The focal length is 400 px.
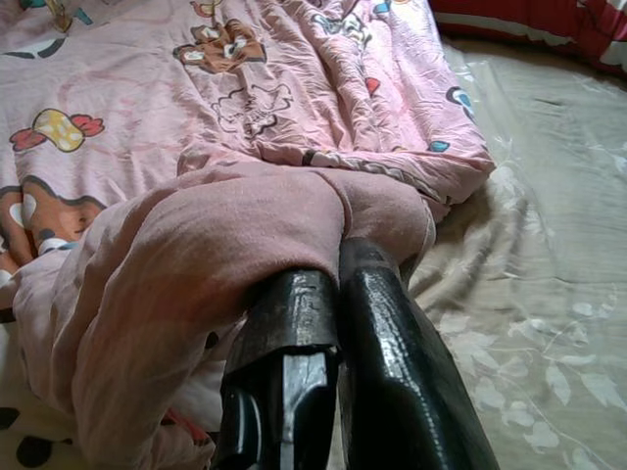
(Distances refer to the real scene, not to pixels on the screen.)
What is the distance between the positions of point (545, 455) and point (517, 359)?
8.2 centimetres

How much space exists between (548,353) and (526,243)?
0.485ft

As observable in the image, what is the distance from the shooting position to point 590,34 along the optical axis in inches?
31.73

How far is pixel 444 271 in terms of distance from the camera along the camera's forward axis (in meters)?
0.428

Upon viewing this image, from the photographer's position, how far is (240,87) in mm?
624

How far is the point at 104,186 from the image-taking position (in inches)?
17.29

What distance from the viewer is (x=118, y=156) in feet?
1.567

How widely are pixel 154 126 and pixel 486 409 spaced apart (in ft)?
1.666

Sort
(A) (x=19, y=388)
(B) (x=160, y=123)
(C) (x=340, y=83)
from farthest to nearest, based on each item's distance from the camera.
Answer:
(C) (x=340, y=83) → (B) (x=160, y=123) → (A) (x=19, y=388)

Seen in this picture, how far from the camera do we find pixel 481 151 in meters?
0.514

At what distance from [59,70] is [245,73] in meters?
0.271

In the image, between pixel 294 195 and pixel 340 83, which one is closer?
pixel 294 195

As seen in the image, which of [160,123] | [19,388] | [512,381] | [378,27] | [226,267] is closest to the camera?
[226,267]

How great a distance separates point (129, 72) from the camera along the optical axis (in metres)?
0.613

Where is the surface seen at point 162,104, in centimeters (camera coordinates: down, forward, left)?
(-18.8, 57.0, 21.9)

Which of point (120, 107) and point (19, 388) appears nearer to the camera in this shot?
point (19, 388)

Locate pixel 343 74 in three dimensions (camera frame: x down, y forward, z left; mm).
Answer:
(-261, 644, -52)

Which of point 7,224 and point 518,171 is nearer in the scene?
point 7,224

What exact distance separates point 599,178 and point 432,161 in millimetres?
325

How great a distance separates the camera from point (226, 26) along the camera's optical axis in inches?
30.50

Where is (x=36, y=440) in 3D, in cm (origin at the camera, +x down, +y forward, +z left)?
(12.6, 23.8, 16.7)

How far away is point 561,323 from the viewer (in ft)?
1.316

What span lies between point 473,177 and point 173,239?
1.543 ft
